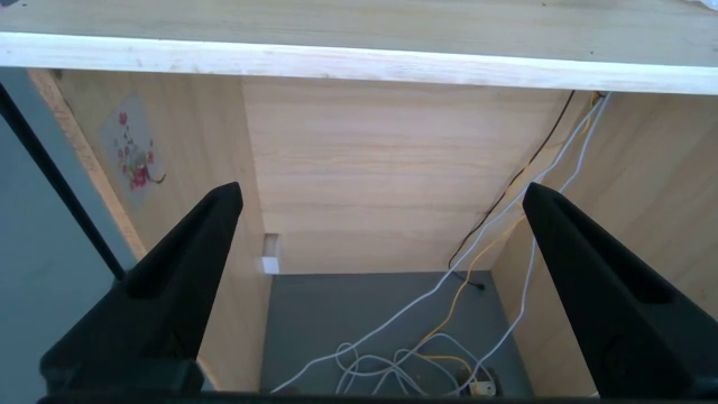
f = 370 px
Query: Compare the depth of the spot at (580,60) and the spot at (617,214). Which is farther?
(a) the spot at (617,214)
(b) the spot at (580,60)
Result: a
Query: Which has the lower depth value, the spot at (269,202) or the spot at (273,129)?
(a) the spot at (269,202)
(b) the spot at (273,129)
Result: b
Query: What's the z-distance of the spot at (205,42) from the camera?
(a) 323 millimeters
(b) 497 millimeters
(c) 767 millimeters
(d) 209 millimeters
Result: d
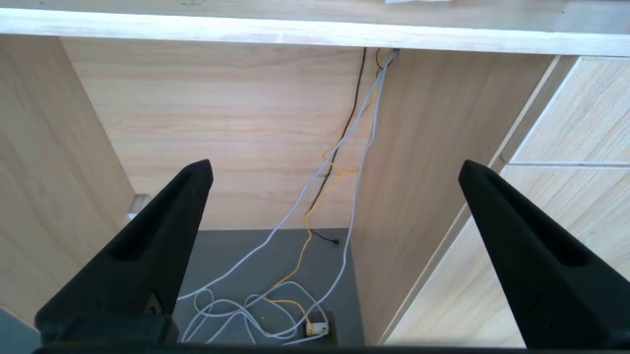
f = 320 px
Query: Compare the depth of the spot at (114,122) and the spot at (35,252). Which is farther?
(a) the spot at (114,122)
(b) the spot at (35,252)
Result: a
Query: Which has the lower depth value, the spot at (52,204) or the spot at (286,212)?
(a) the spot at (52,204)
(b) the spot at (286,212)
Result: a
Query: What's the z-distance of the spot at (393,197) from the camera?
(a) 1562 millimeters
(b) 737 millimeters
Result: b
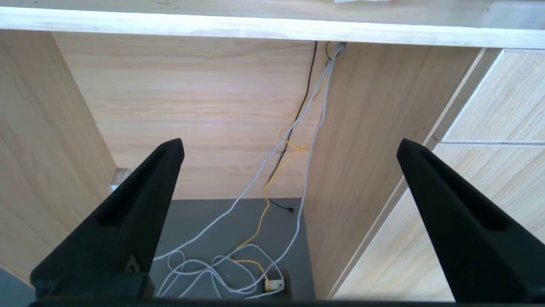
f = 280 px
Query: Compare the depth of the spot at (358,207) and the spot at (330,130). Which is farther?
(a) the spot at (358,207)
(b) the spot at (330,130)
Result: b
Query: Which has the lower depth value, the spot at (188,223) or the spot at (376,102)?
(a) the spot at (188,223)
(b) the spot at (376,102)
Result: b
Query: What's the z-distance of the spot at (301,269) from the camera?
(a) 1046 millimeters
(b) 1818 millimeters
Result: a
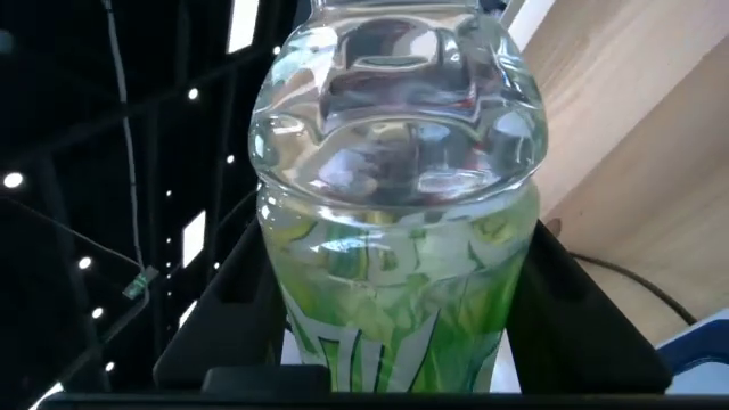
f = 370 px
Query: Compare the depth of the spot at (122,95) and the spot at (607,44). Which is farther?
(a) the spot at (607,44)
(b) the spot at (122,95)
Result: b
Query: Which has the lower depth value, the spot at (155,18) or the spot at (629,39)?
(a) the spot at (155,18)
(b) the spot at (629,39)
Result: b
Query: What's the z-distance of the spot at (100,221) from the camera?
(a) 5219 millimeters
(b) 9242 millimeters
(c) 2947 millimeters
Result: c
